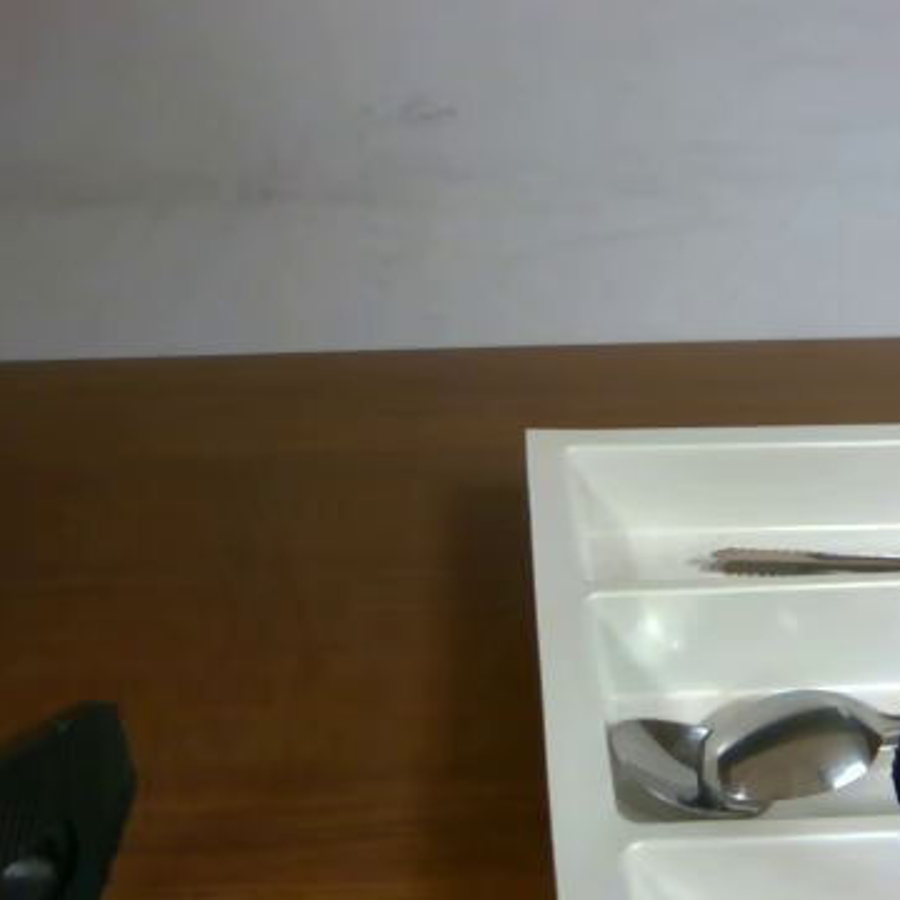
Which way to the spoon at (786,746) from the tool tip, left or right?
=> right
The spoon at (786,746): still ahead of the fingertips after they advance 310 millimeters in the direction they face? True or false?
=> false
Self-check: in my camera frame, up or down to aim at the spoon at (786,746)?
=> down
